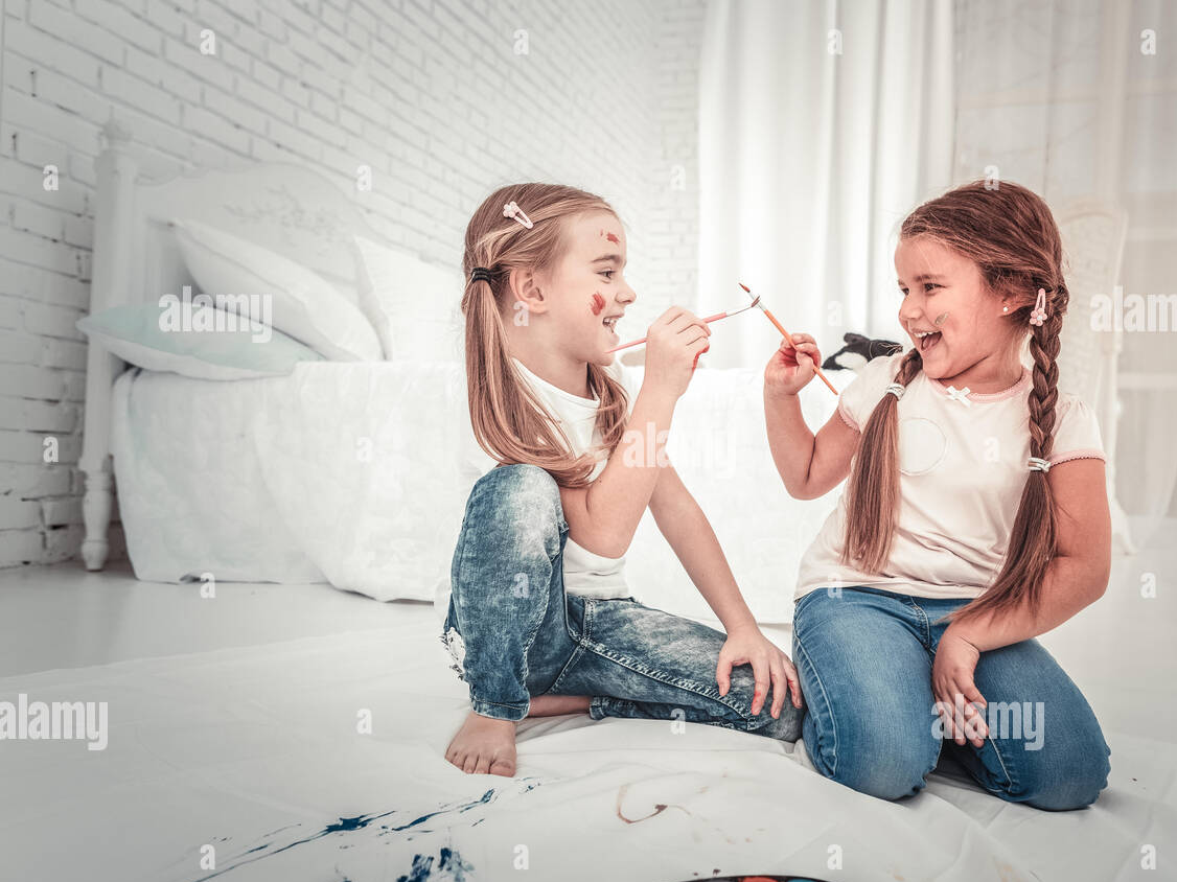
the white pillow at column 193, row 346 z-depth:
2.25 m
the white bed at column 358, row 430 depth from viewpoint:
2.23 m
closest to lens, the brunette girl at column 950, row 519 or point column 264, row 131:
the brunette girl at column 950, row 519
